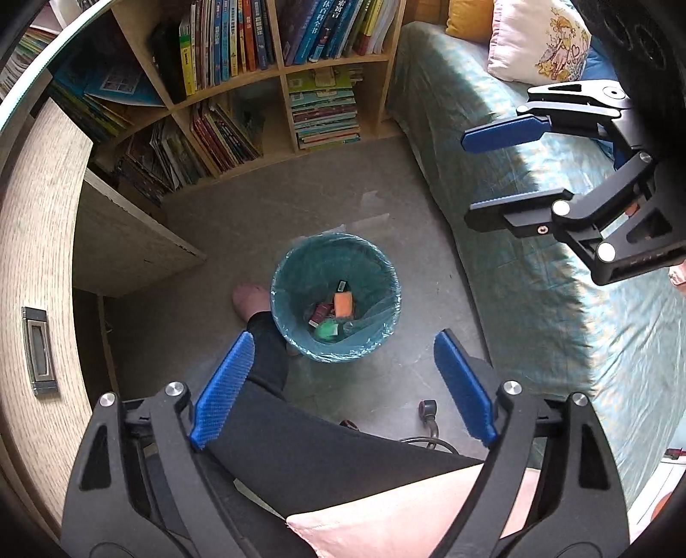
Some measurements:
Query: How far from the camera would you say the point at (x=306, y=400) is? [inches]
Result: Estimated at 26.5in.
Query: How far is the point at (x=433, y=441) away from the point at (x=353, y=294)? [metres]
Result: About 0.469m.
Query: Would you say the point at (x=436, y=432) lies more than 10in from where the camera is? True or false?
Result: true
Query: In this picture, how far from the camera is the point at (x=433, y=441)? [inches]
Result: 22.4in, roughly.
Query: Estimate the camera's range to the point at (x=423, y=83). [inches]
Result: About 23.2in from the camera.
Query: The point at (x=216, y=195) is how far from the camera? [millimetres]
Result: The depth is 809mm.
